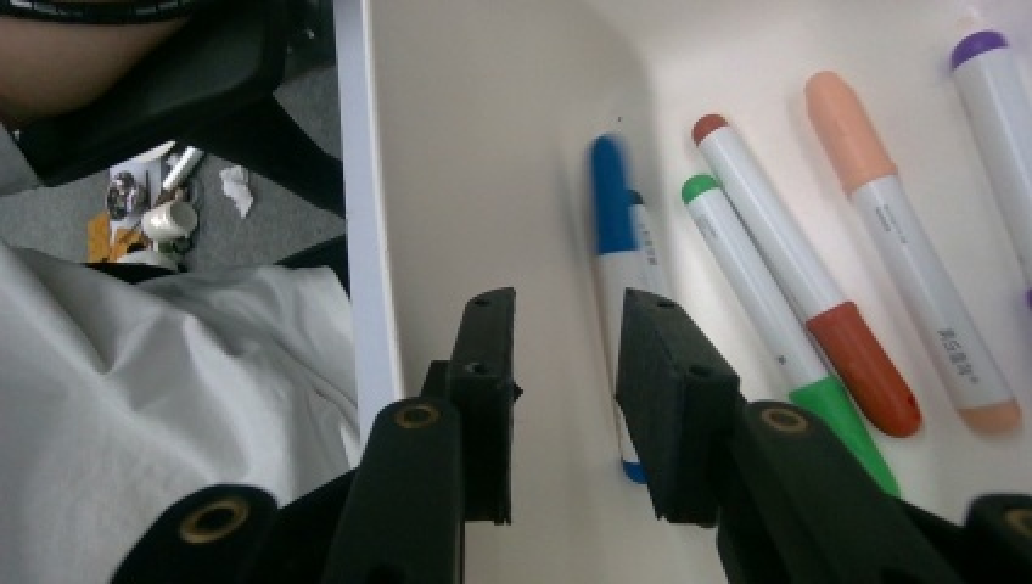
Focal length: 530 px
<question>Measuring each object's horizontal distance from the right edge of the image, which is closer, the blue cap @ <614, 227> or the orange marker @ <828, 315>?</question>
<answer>the orange marker</answer>
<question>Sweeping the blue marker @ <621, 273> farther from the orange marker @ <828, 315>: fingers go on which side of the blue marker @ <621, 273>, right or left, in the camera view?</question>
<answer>right</answer>
